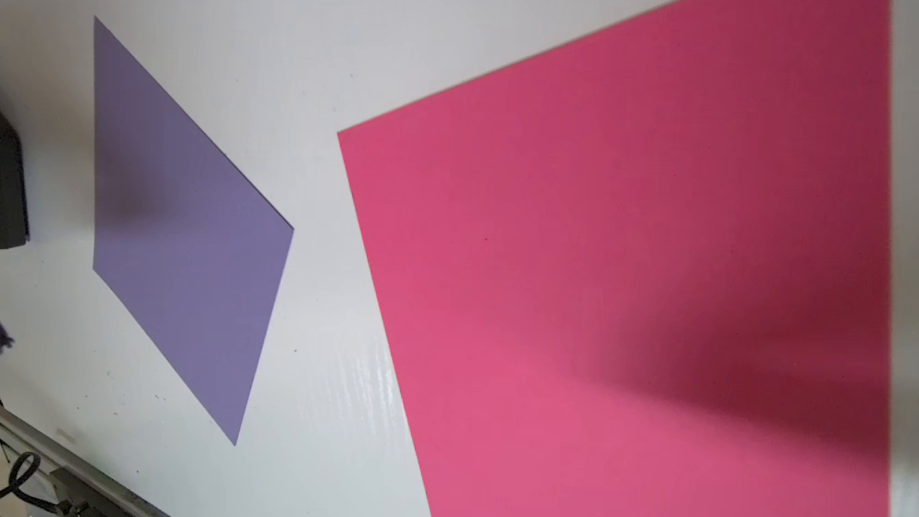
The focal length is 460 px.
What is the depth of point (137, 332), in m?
0.278
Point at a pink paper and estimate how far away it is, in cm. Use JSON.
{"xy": [657, 314], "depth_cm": 11.8}
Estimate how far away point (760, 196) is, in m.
0.100
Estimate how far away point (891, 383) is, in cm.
9.8
